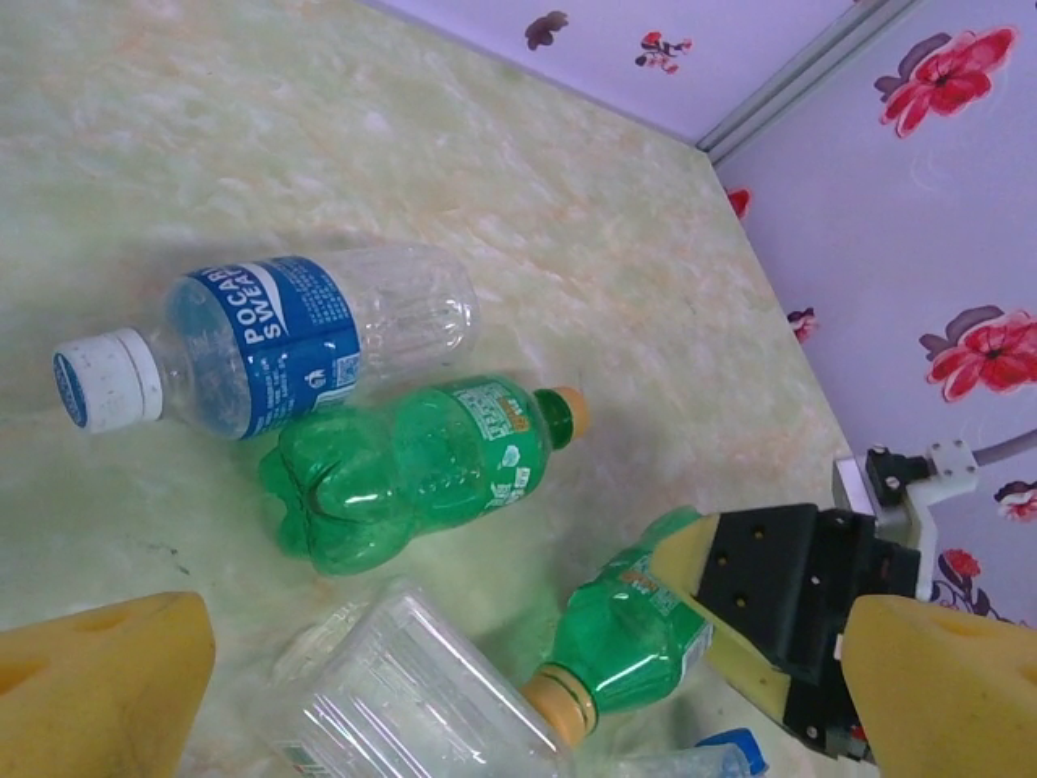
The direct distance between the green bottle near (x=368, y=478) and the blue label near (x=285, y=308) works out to 66 mm.
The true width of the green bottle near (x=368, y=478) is 55 mm.
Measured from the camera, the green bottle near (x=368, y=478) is 223 mm away.
